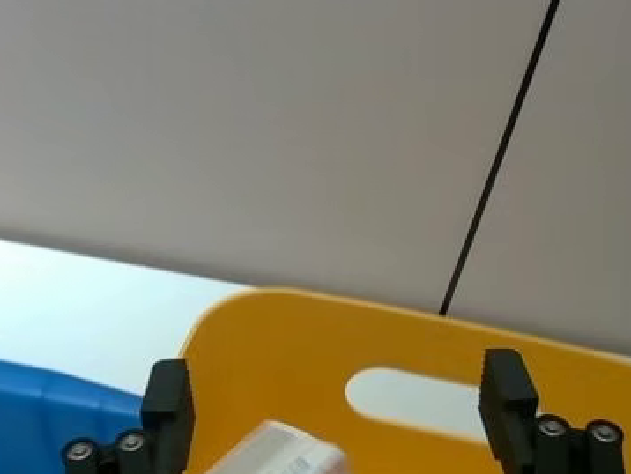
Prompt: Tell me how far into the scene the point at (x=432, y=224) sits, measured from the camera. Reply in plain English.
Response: Around 381 mm.

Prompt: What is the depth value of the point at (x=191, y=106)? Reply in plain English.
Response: 353 mm.

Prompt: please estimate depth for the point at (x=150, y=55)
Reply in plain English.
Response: Looks like 337 mm.

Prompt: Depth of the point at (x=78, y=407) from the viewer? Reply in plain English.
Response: I'd say 237 mm.

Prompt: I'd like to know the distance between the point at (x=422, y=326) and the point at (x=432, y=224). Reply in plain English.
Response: Roughly 150 mm.

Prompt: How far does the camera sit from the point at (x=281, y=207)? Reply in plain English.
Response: That's 387 mm.

